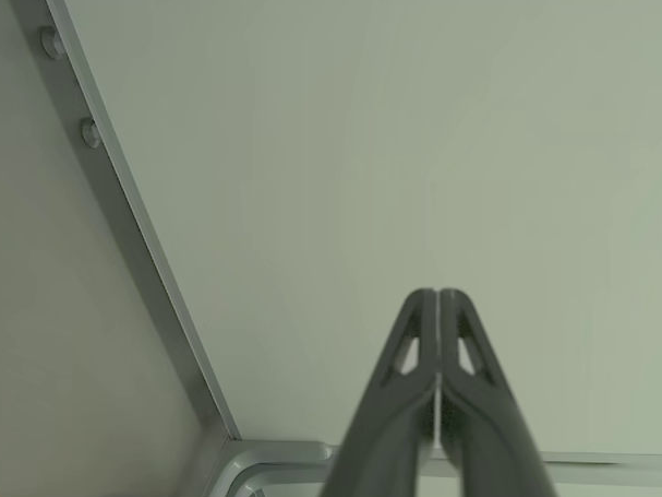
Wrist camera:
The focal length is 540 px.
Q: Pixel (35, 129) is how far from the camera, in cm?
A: 67.7 centimetres
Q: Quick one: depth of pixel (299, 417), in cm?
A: 89.0 centimetres
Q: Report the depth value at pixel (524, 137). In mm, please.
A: 554 millimetres
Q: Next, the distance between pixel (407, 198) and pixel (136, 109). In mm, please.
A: 326 millimetres
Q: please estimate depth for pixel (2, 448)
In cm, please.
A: 61.4 centimetres
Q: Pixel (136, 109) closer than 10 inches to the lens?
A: No
